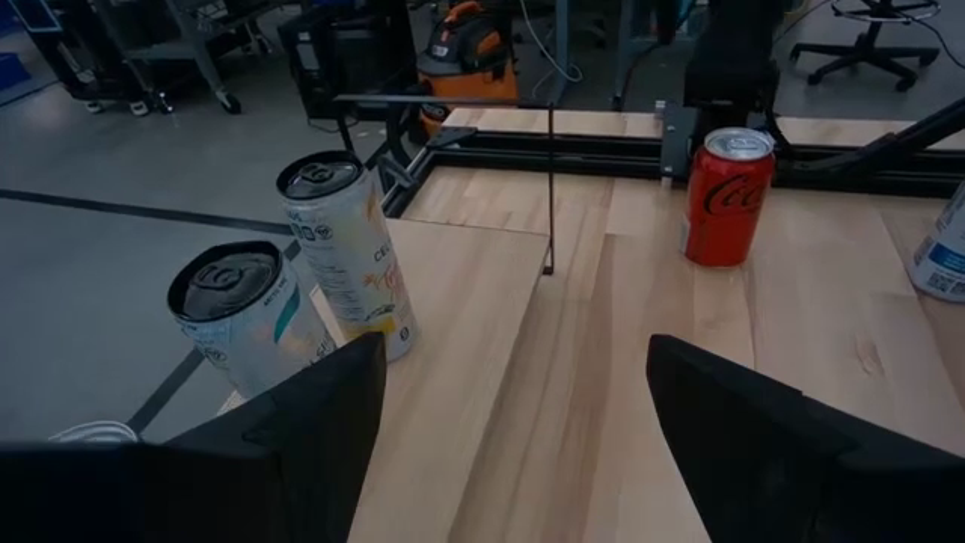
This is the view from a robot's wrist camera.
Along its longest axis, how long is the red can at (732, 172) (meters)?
0.129 meters.
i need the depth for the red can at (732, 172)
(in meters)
0.407 meters.
